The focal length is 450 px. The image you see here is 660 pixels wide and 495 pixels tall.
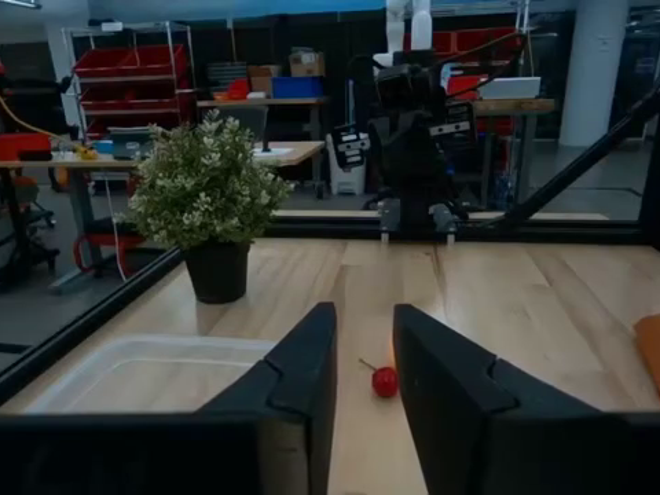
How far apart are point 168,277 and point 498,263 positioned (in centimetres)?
50.4

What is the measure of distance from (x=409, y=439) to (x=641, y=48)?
6.447 meters

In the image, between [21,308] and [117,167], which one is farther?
[21,308]

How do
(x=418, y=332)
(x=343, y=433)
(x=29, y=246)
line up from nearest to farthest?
(x=418, y=332)
(x=343, y=433)
(x=29, y=246)

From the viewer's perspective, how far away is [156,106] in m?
5.273

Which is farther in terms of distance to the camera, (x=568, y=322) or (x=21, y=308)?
(x=21, y=308)

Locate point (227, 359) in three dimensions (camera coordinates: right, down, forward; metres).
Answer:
(-0.083, 0.091, 0.360)

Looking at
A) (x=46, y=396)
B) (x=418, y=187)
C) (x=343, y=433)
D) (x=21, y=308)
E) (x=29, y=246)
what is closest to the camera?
(x=343, y=433)

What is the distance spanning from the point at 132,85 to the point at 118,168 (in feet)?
10.716

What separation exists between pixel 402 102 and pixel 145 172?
1.091 ft

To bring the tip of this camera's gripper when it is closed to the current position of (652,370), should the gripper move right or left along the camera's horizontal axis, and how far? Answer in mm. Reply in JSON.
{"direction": "right", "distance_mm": 272}

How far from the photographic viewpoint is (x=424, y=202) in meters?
0.747

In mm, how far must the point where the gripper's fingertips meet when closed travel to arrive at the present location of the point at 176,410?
296

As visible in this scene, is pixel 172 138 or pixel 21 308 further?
pixel 21 308

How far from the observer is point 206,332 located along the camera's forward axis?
0.510m

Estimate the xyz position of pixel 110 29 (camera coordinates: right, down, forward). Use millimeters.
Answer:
(-2548, -2531, 5134)

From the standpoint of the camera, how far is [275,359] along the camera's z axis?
75mm

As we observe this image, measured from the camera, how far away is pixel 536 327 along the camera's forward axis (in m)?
0.493

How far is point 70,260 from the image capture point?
361.2 centimetres

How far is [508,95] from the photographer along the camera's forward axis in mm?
2798

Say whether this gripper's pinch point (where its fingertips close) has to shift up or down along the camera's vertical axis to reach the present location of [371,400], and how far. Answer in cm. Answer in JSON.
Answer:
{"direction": "down", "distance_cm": 10.4}

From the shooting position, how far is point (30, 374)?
0.423 metres

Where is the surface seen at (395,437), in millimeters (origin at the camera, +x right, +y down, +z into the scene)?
(47, 138, 320)

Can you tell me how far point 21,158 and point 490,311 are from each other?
320.8 centimetres

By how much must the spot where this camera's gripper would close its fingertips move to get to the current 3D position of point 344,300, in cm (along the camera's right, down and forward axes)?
(0.9, 4.8, 46.8)

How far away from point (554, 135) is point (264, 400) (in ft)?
20.716

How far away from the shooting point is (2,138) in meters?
2.827
